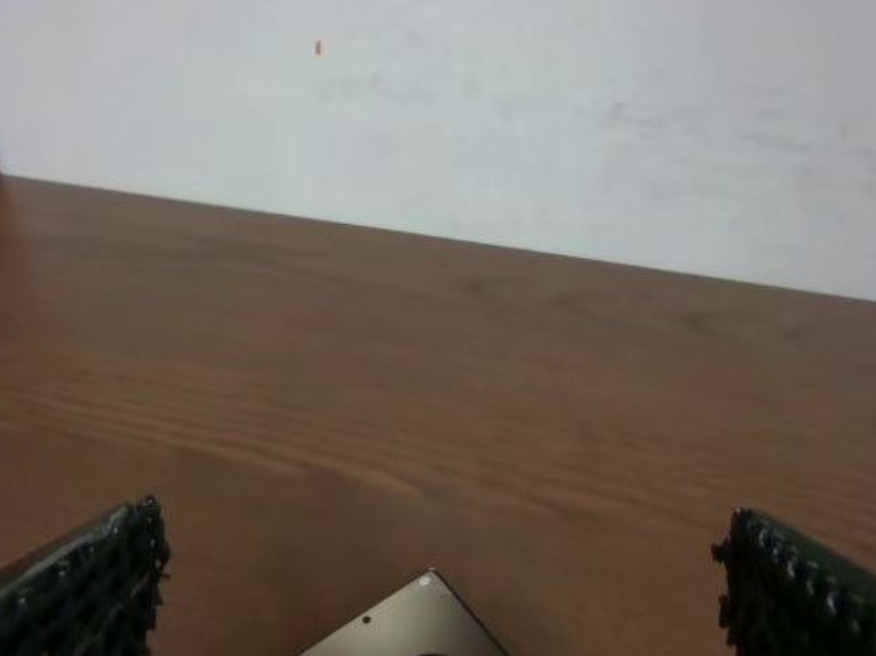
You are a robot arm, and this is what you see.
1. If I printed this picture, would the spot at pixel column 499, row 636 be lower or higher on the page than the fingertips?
lower
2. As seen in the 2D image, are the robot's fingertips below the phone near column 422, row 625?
no
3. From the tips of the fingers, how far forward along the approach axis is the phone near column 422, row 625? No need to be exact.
approx. 0.10 m
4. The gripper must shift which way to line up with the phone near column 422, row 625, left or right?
left
